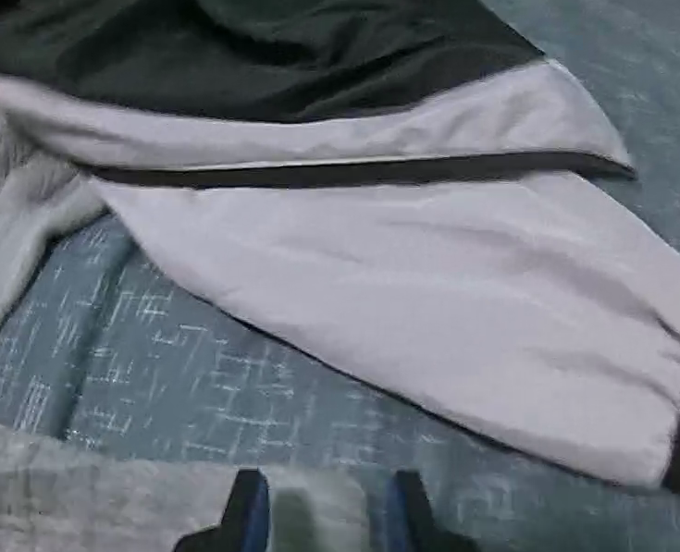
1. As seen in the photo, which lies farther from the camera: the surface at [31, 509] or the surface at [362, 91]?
The surface at [362, 91].
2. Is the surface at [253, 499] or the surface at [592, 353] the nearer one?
The surface at [253, 499].
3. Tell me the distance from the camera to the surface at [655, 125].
Roughly 0.273 meters.
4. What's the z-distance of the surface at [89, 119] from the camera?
Roughly 0.209 meters.
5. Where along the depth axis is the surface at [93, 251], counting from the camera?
Roughly 0.209 meters.
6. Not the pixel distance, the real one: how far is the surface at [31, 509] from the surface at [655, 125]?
Roughly 0.332 meters.
